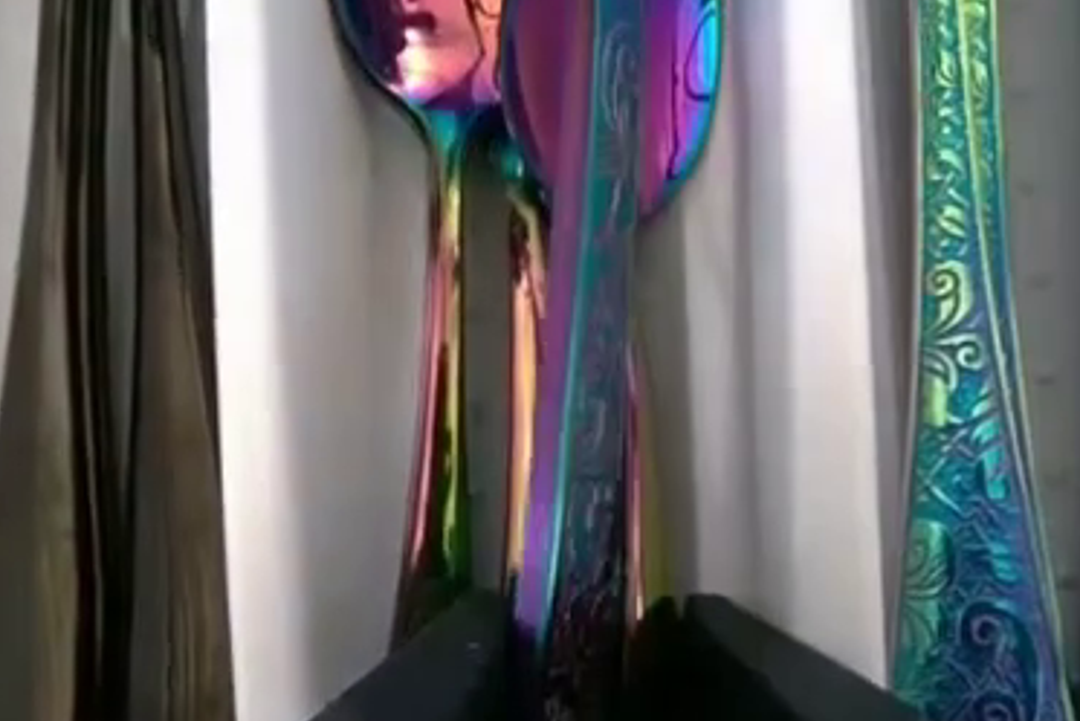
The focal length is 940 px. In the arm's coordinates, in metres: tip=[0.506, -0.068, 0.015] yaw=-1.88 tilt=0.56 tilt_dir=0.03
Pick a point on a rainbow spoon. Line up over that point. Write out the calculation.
Rainbow spoon: at (571, 383)
Going straight down, the gripper lands at: (595, 642)
Offset right in the image: about 0.000 m
Offset up in the image: about 0.025 m
Image right, in the arm's axes = (cos(yaw), sin(yaw)) = (cos(-1.88), sin(-1.88)) = (-0.304, -0.953)
Image up, in the arm's axes = (-sin(yaw), cos(yaw)) = (0.953, -0.304)
Move = offset right * image right + offset up * image up = 0.000 * (-0.304, -0.953) + 0.025 * (0.953, -0.304) = (0.024, -0.008) m
New position = tip + move = (0.506, -0.068) + (0.024, -0.008) = (0.530, -0.076) m
Length of the move = sqrt(0.024^2 + (-0.008)^2) = 0.025 m
Lined up already (within 0.02 m)? 0.025 >= 0.02, so no
